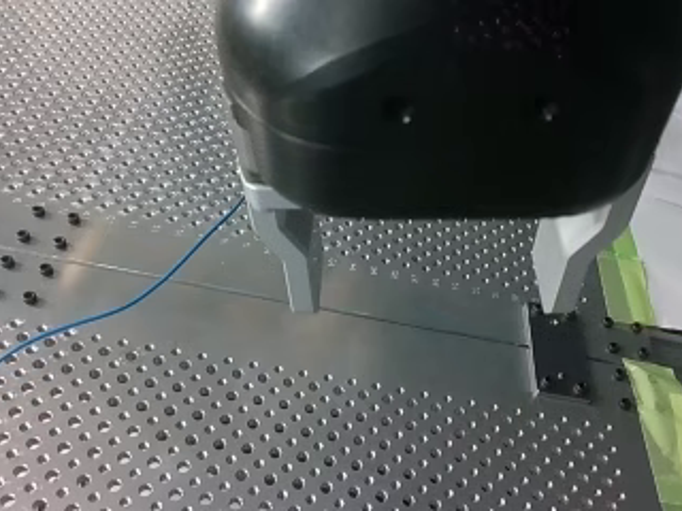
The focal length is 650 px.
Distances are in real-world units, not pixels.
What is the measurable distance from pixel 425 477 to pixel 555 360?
17.4 centimetres

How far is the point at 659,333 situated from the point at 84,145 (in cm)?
59.2

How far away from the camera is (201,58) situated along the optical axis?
78.6 cm

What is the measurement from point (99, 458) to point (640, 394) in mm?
444

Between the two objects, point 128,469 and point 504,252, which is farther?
point 504,252

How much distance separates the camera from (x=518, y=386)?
1.791 ft

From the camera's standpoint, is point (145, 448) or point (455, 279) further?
point (455, 279)

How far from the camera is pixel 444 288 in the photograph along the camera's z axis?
1.997ft

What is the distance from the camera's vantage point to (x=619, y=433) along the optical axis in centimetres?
53.0

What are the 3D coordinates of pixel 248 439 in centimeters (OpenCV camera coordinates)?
(-6.7, 13.4, 47.1)

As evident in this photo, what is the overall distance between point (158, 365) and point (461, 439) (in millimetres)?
242

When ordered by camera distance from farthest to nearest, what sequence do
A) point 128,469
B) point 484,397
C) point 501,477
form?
point 484,397
point 501,477
point 128,469

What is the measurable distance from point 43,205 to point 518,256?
1.478 feet

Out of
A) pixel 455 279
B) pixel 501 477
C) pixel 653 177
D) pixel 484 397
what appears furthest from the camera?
pixel 653 177

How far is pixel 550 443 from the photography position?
1.683ft

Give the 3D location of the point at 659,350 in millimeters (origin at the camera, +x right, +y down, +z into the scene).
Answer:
(306, 91, 605)

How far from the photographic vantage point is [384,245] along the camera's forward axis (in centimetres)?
63.3

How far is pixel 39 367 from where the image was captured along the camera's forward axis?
49.3 cm

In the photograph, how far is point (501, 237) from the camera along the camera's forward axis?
26.44 inches

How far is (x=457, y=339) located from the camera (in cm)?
56.9

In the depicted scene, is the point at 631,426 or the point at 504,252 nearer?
the point at 631,426

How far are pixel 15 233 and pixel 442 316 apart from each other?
0.373m

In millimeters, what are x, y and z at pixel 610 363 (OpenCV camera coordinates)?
(248, 99, 580)
